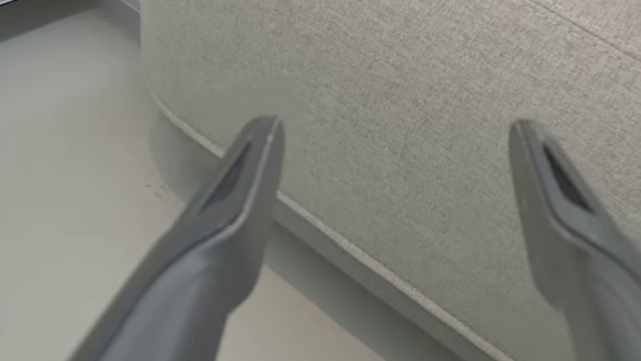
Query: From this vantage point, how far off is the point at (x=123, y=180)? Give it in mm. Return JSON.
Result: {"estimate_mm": 525}
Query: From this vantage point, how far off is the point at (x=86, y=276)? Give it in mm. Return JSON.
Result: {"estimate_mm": 463}
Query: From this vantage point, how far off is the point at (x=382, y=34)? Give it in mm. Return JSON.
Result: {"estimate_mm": 288}
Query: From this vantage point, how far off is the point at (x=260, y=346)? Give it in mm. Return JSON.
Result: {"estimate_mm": 452}
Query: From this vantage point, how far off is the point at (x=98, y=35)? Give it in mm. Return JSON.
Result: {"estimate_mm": 637}
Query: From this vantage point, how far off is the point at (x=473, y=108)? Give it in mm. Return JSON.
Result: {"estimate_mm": 275}
